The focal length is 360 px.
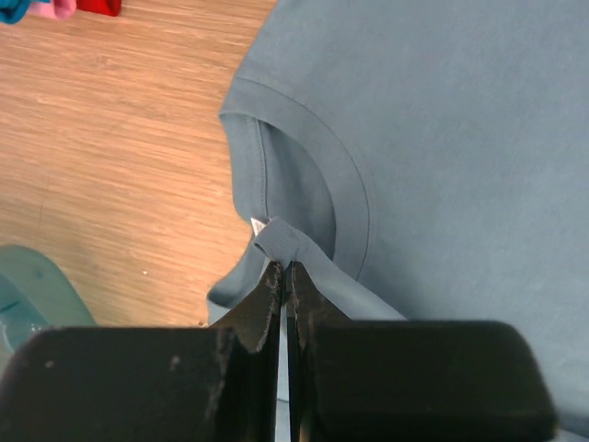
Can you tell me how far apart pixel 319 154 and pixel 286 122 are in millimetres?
30

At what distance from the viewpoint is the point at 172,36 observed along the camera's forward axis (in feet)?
0.791

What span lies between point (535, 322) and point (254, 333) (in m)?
0.231

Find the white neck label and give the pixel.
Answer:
[259, 224]

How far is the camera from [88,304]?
1.037 ft

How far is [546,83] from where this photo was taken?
198 millimetres

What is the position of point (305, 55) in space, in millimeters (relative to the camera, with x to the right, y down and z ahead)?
(6, -104, 224)

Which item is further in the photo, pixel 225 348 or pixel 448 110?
pixel 448 110

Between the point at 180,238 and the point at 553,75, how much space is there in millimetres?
262

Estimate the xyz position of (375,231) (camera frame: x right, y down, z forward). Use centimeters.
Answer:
(5.3, 0.6, 24.0)

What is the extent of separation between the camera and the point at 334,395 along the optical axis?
0.032 meters

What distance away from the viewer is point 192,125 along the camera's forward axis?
0.832ft

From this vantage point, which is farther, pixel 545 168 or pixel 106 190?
pixel 106 190

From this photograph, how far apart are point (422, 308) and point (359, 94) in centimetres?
14.8

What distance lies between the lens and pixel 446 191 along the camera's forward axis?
0.737 ft

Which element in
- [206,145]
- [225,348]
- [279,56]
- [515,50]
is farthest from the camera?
[206,145]

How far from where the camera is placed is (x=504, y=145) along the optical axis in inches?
8.30

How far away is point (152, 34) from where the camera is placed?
0.800ft
